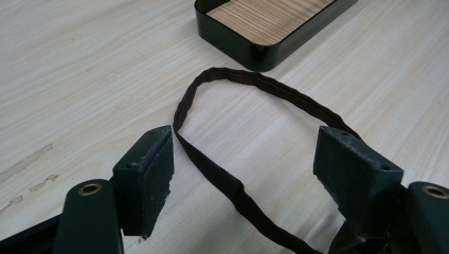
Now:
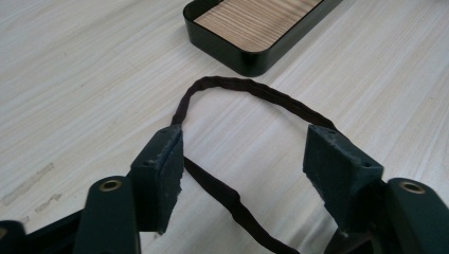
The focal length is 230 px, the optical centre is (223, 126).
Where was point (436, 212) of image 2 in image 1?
on the gripper
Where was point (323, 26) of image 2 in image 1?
[332, 29]
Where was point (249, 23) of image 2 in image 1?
[259, 21]
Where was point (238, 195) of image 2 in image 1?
[242, 185]
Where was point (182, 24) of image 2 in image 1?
[193, 18]
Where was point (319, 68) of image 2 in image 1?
[327, 67]
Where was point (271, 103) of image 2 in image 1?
[278, 97]
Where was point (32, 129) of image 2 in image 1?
[33, 109]
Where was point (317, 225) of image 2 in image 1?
[321, 221]
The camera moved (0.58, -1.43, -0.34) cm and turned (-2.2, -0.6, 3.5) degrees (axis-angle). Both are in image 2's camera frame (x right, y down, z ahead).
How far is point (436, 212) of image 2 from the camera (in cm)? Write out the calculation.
In image 1: it moves with the camera, so can't triangulate
Depth: about 5.5 cm
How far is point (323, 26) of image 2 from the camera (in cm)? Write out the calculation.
In image 1: (332, 29)
Lens distortion: small
Corrected for the turn = (332, 29) rotated by (2.2, 0.6, -3.5) degrees = (330, 11)
Parallax in y = 11 - 26 = -15 px
Pixels from centre = 11 - 126 = -115 px
Depth = (focal length * move down - pixels from centre * move ahead) / parallax = (230 * (-1.43) - (-115) * (-0.34)) / (-15) = (-328.9 - 39.1) / (-15) = -368 / (-15) = 24.5 cm
